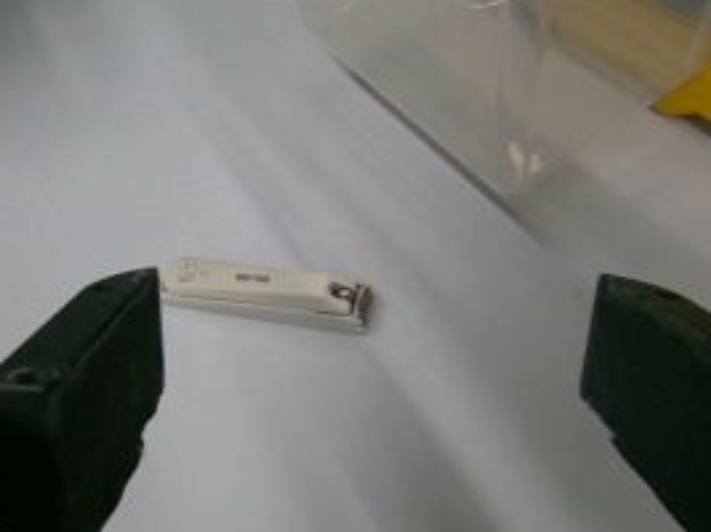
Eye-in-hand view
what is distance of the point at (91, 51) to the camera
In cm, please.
Somewhere near 27.0 centimetres.
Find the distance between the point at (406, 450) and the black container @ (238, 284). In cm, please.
I can't tell, because I don't see any black container.
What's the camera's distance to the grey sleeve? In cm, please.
I can't answer that: there isn't a grey sleeve in the photo.
